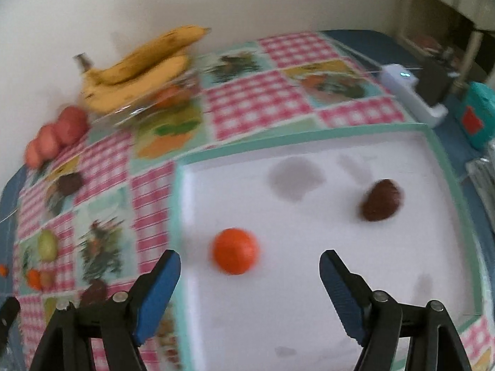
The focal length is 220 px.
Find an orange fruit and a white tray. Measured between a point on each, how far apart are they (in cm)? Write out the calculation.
Orange fruit: at (236, 250), depth ≈ 16.3 cm
White tray: at (320, 324), depth ≈ 15.7 cm
Difference in the image plane ≈ 9.9 cm
Depth difference = 16.3 − 15.7 = 0.6 cm
Distance = √(difference in the image plane² + depth difference²) = √(9.9² + 0.6²) = 9.9 cm
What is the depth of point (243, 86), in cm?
29.1
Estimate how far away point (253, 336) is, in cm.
16.2
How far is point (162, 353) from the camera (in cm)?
16.5
